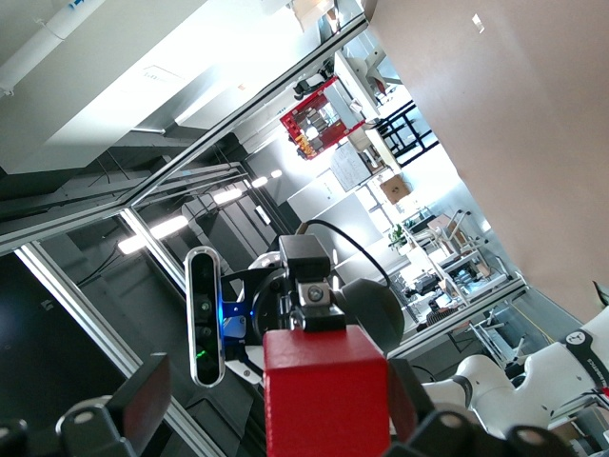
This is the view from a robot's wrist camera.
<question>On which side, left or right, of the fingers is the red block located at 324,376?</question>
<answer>right</answer>
